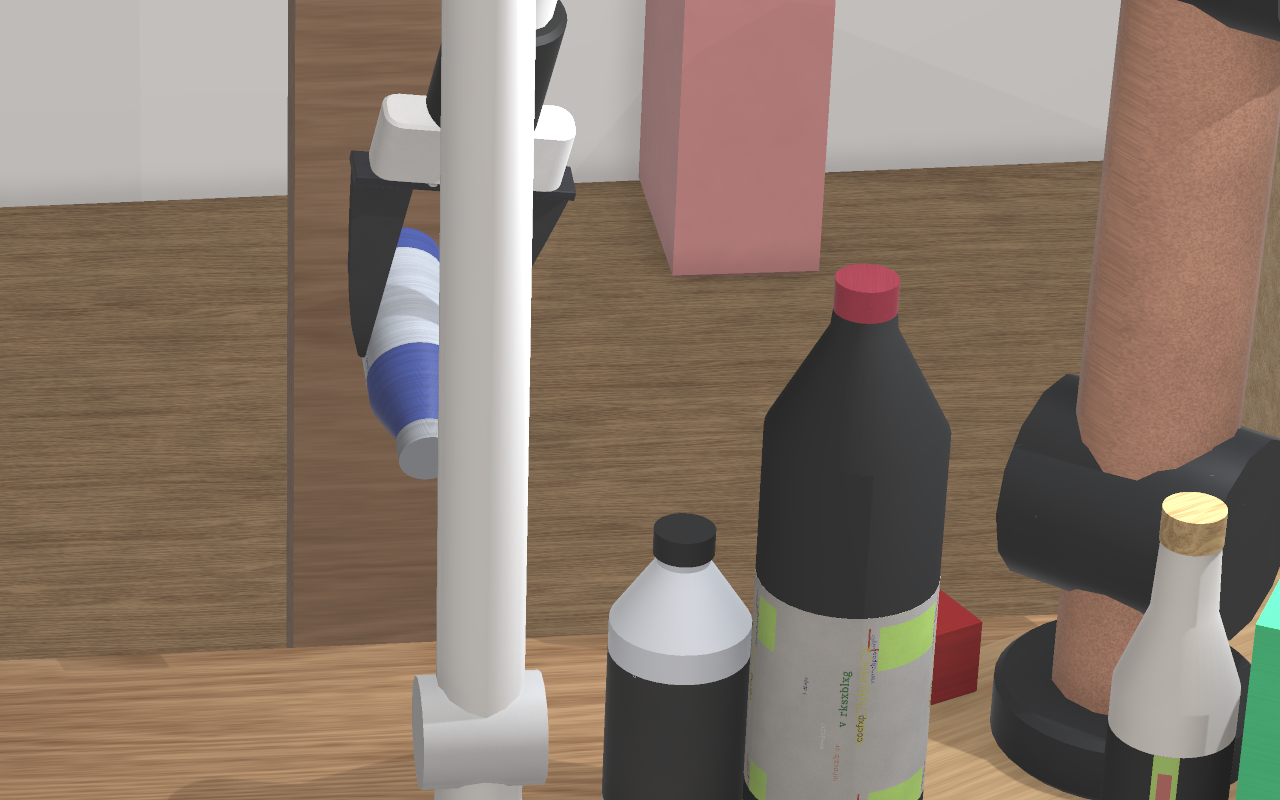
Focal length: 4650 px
Operator: Give the depth of the bottle at <848, 562> relative to the camera. (in feet)
Robot: Roughly 7.1 feet from the viewpoint.
Operator: Give the depth of the surface at <49, 598> relative to the camera. (in feet)
Robot: Roughly 13.8 feet from the viewpoint.
Operator: Give the depth of the surface at <443, 782> relative to the camera. (in feet)
Robot: Roughly 6.8 feet from the viewpoint.
Operator: Give the depth of the surface at <1017, 506> relative to the camera. (in feet)
Robot: Roughly 7.5 feet from the viewpoint.
Operator: Give the depth of the surface at <1186, 153> relative to the camera. (in feet)
Robot: Roughly 7.2 feet from the viewpoint.
Operator: Give the depth of the surface at <750, 476> relative to the camera. (in feet)
Robot: Roughly 14.6 feet from the viewpoint.
Operator: How far back from the lens is the surface at <1039, 572> (feet)?
Robot: That's 7.6 feet.
Operator: Find the depth of the surface at <37, 99>. (in feet)
Robot: It's about 16.0 feet away.
